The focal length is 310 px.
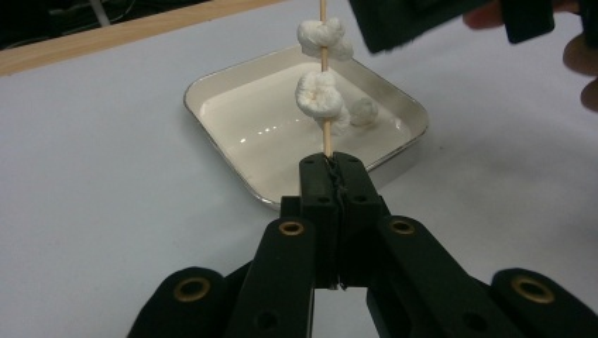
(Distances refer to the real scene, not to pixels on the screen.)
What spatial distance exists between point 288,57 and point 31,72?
24.1 cm

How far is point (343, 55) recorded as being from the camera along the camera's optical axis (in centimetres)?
12.4

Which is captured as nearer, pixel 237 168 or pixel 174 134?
pixel 237 168

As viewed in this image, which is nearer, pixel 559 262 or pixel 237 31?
pixel 559 262

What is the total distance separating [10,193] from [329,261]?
0.231m

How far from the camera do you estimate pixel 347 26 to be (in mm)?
355

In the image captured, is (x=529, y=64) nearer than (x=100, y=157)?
No

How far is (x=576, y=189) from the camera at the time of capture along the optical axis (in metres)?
0.214

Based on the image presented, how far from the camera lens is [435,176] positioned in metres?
0.217

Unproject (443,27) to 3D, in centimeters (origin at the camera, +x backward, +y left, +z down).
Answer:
(-36.0, -17.1, -16.8)

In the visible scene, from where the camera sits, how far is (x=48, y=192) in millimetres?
200

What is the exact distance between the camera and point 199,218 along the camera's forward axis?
191 mm

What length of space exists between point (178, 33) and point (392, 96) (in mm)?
245

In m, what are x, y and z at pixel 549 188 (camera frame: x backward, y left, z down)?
(-0.213, -0.176, 0.013)

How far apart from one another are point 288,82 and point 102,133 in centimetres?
15.8

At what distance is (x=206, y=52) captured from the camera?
0.313m

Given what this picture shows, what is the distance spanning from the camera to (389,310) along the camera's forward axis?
0.219 ft
